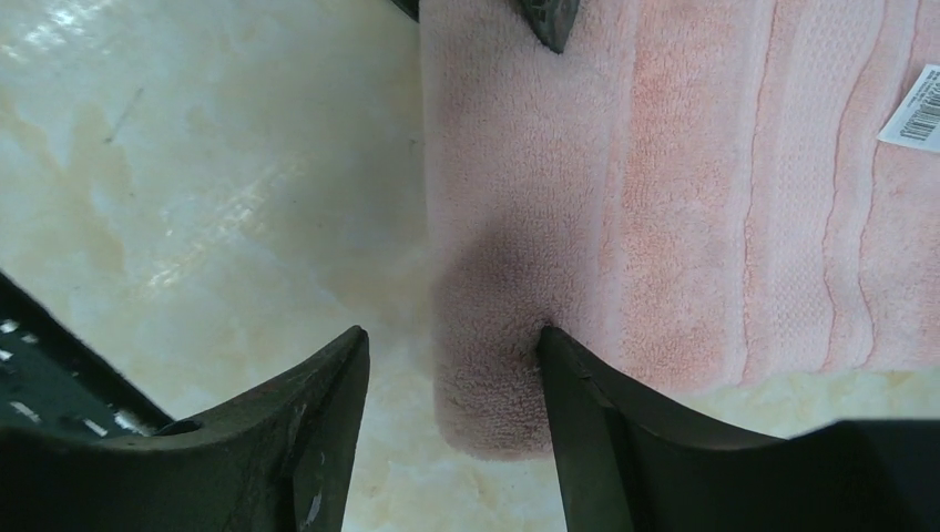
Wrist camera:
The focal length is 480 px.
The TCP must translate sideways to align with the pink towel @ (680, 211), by 81 mm to the right.
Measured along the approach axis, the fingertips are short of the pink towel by 49 mm.
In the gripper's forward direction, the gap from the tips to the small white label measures 86 mm.
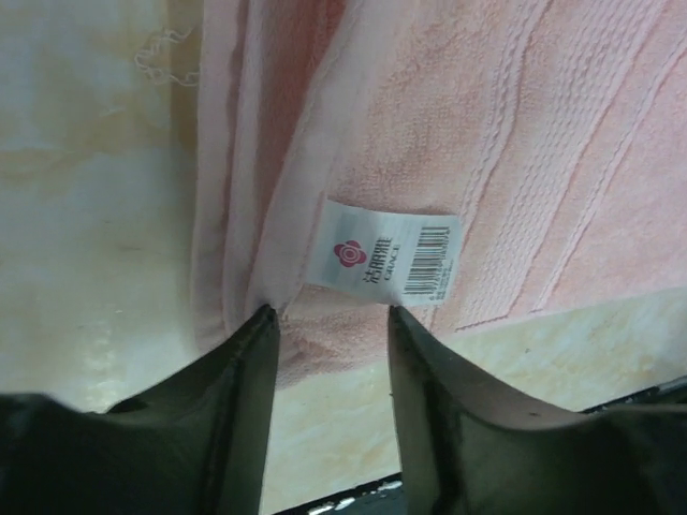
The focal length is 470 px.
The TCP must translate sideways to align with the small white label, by 17 mm to the right.
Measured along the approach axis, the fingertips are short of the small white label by 16 mm.
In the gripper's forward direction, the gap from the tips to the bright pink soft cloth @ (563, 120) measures 58 mm.
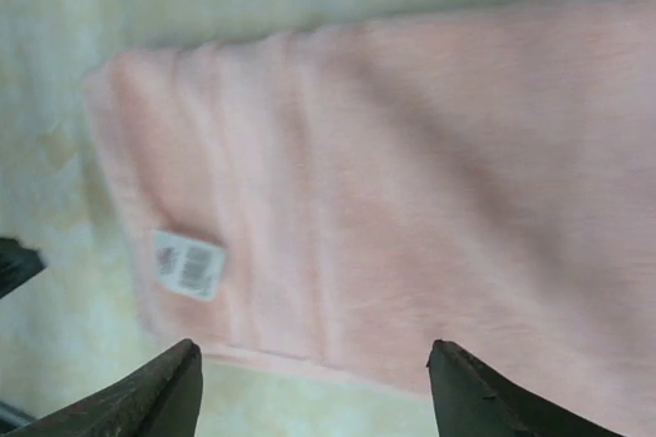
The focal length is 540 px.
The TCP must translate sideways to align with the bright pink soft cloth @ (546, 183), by 88 mm to the right.
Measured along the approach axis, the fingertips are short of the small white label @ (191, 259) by 117 mm.
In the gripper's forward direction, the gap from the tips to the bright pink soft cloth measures 86 mm.
